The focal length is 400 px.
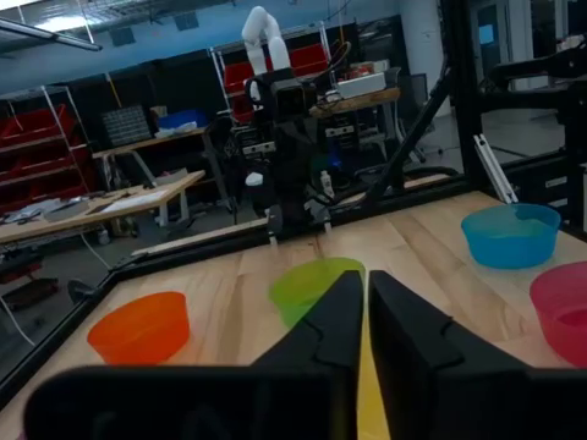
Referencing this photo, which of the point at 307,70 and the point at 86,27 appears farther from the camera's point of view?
the point at 86,27

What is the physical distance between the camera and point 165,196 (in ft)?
6.472

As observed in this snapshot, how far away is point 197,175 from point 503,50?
450.9 centimetres

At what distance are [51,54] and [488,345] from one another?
17.061 feet

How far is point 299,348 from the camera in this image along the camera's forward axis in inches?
2.52

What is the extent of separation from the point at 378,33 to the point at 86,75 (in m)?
3.148

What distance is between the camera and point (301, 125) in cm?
58.5

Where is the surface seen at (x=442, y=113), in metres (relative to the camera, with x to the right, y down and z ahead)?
(0.286, -0.206, 0.737)

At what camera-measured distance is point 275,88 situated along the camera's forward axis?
0.604 m

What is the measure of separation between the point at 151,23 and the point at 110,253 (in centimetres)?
247.7

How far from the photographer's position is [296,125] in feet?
1.920

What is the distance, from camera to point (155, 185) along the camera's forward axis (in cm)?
235.5

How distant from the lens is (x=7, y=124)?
153.15 inches

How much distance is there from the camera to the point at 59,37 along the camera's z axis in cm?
422.7

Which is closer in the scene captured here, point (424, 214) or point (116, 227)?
point (424, 214)

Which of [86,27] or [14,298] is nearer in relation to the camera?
[14,298]

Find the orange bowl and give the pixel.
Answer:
(141,326)

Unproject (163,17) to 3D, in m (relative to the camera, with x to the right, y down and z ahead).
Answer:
(-1.363, -2.138, 4.339)
